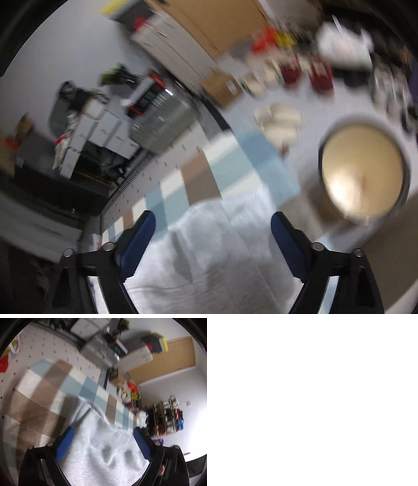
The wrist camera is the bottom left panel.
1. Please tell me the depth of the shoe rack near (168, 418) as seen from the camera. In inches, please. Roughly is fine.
~43 in
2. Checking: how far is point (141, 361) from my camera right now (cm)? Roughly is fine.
~110 cm
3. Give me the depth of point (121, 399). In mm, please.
~1291 mm
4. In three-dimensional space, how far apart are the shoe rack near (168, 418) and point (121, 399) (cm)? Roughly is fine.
~99 cm
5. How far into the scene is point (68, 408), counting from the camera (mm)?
~215 mm
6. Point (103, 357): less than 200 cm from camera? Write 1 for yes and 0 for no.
1
